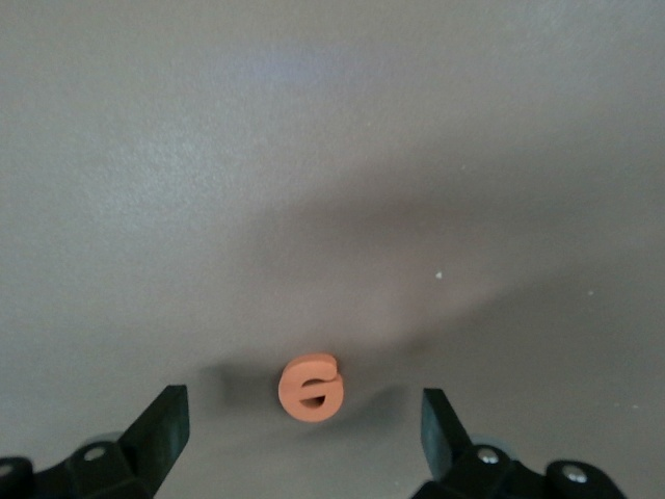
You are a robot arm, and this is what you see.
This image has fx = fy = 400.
is the camera less than 0.31 meters away from point (140, 173)
(Y/N)
Y.
depth from camera for point (179, 71)
In metres, please.
0.147 meters.
How far back from the lens is point (138, 446)? In metres, please.
0.113 meters.
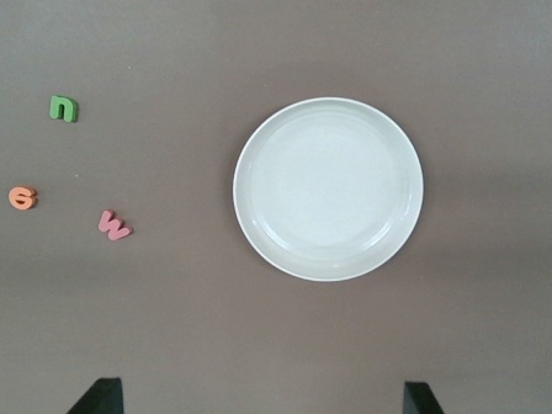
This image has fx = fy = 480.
is the camera less than 0.3 meters away from point (216, 385)
(Y/N)
N.
depth from camera for point (234, 382)
In metres, please.
0.597 meters.
How far back from the lens is point (32, 221)? In metres, please.
0.551 meters.
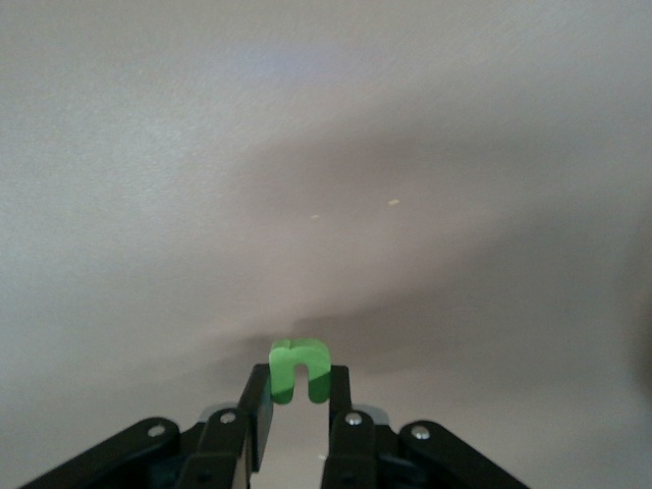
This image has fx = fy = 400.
is the camera less than 0.083 meters away from point (612, 50)
(Y/N)
N.
depth from camera for point (295, 53)
In metres, please.
0.151 meters.
How far back from the lens is point (108, 56)? In metres, please.
0.151 meters.
